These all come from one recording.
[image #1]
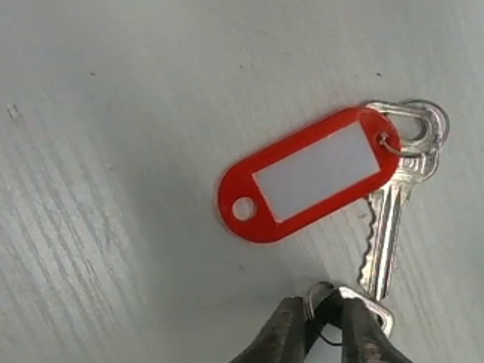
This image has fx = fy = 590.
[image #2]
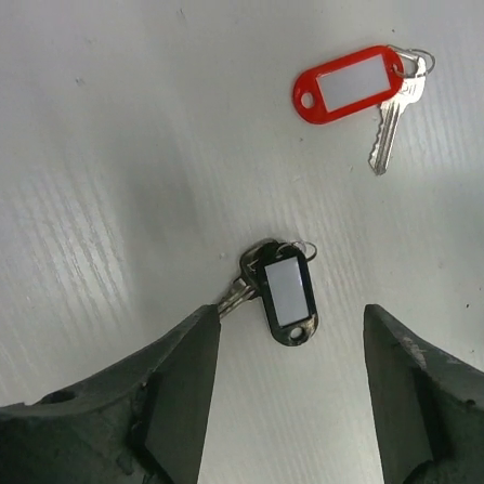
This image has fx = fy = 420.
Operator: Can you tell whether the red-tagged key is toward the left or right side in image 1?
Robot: right
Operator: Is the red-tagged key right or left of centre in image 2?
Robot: right
